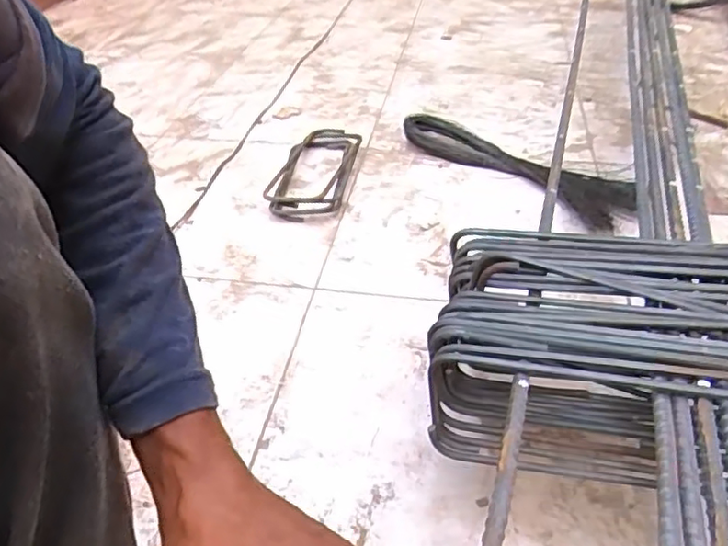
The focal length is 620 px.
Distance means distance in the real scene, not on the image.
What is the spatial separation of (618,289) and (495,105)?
0.871 metres

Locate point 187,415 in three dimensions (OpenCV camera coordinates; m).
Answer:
(-0.079, 0.064, 0.278)

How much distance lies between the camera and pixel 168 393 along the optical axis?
0.282 metres

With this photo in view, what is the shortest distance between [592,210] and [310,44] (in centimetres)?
98.5

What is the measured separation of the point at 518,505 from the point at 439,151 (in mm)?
691

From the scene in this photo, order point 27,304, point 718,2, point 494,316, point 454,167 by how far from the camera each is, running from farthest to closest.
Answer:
point 718,2, point 454,167, point 494,316, point 27,304

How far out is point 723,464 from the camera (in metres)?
0.365

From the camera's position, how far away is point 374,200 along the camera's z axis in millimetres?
995

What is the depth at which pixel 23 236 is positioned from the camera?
203 millimetres

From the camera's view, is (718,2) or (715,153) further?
(718,2)

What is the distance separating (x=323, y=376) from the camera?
2.293 feet

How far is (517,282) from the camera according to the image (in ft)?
1.691

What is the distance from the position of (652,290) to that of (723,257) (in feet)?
0.227

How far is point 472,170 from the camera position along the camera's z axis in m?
1.063

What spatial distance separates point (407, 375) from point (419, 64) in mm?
992

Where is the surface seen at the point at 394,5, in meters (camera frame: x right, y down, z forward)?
(0.095, -0.825, 1.904)

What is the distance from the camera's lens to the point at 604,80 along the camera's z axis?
1397 mm

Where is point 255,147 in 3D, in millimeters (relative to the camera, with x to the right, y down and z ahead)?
(-201, -234, 1151)

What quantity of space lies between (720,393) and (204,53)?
4.862 feet

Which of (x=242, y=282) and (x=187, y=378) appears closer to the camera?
(x=187, y=378)

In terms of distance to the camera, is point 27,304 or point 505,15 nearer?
point 27,304

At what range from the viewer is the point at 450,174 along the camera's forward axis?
1057mm

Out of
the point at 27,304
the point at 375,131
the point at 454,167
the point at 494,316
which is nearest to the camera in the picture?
the point at 27,304
